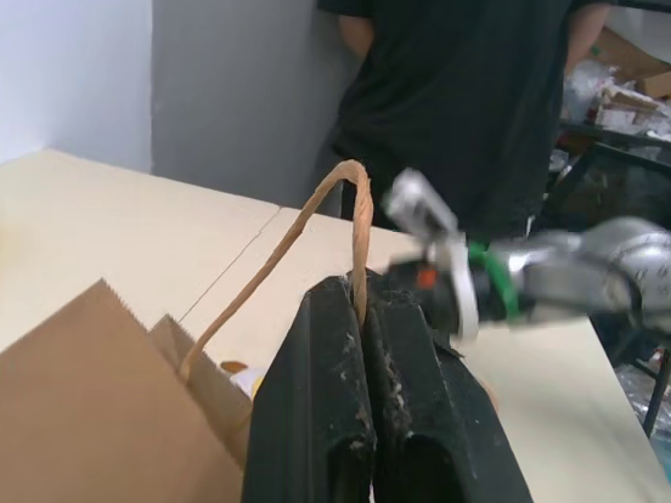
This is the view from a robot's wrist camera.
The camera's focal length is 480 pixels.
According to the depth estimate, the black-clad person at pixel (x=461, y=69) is 86.3 cm from the camera.
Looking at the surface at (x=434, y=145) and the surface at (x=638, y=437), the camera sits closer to the surface at (x=638, y=437).
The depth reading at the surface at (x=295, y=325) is 7.6 cm.
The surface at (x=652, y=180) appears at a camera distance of 104.4 cm.
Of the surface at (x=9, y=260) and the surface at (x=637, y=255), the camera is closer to the surface at (x=637, y=255).
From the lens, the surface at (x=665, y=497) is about 33.5 cm away.
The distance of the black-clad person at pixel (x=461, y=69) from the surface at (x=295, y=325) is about 88.6 cm.
